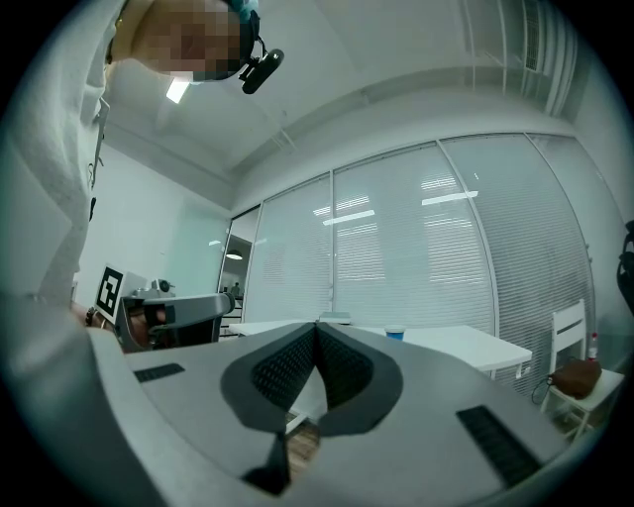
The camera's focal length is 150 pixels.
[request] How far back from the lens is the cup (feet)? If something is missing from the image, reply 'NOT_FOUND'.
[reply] 1.4
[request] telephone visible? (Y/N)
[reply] N
